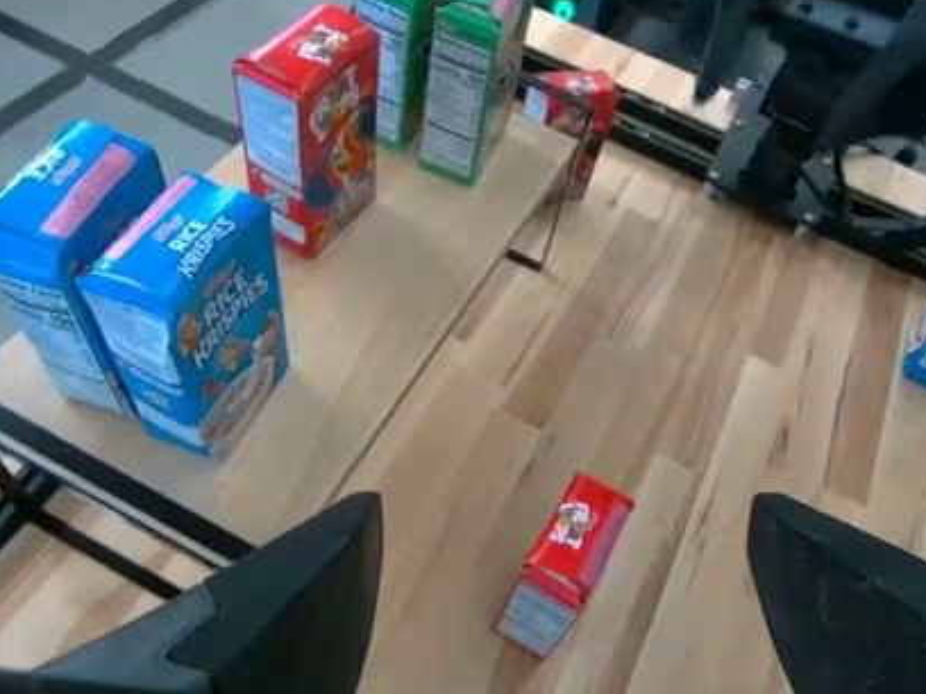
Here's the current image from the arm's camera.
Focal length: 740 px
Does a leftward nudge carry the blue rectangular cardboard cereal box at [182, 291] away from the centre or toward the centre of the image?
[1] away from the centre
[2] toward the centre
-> [1]
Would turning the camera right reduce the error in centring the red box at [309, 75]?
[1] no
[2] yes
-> [1]
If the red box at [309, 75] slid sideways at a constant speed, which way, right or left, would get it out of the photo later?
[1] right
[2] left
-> [1]
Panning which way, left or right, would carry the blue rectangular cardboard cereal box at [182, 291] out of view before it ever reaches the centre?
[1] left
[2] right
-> [2]
